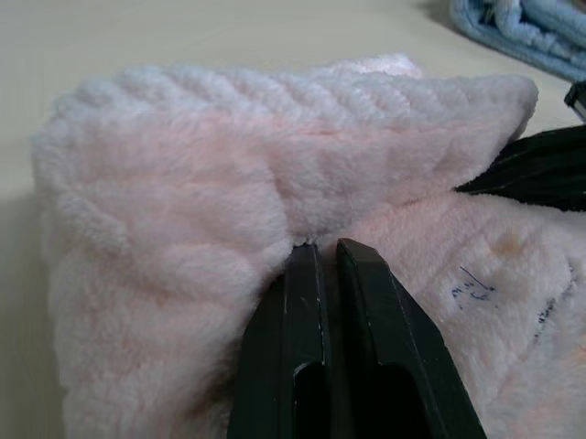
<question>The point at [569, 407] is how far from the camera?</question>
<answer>0.077 m</answer>
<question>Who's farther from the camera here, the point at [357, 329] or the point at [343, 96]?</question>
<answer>the point at [343, 96]</answer>
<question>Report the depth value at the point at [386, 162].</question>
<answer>0.093 m</answer>
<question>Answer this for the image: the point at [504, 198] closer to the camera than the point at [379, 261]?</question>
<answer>no</answer>
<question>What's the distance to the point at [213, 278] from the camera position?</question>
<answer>0.068 m</answer>
